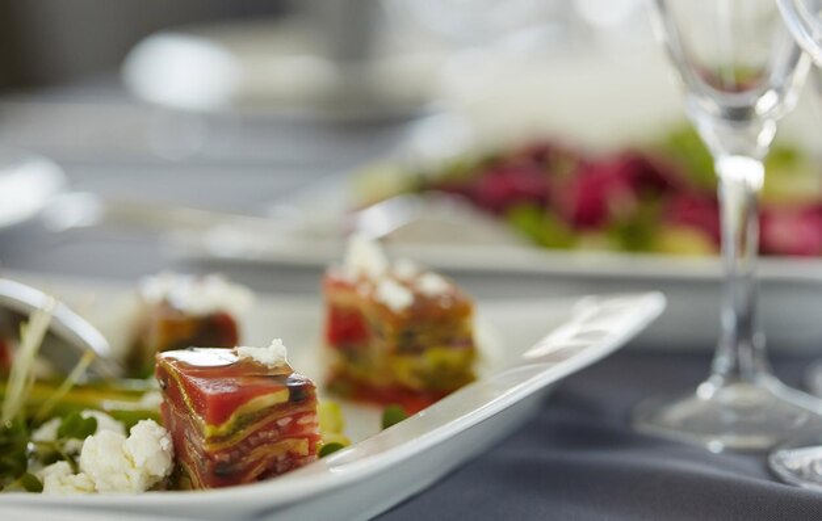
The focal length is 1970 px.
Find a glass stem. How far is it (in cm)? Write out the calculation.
Location: (739, 270)
Edge pixels: (737, 155), (739, 378)
Size in the image = sqrt((739 - 737)^2 + (378 - 155)^2) = 223 px
Actual size: about 6.0 cm
Depth = focal length * actual size / size in the image = 1970 * 6.0 / 223 = 53.0 cm
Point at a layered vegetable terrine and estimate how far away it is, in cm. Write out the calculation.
Location: (395, 331)
Edge pixels: (340, 267), (448, 393)
Size in the image = sqrt((448 - 340)^2 + (393 - 267)^2) = 166 px
Actual size: about 4.5 cm
Depth = focal length * actual size / size in the image = 1970 * 4.5 / 166 = 53.4 cm
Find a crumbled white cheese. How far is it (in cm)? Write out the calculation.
Location: (196, 293)
Edge pixels: (139, 286), (252, 299)
Size in the image = sqrt((252 - 139)^2 + (299 - 286)^2) = 114 px
Actual size: about 3.2 cm
Depth = focal length * actual size / size in the image = 1970 * 3.2 / 114 = 55.3 cm
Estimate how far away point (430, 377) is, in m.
0.535
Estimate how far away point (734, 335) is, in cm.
53.5
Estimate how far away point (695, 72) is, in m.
0.518
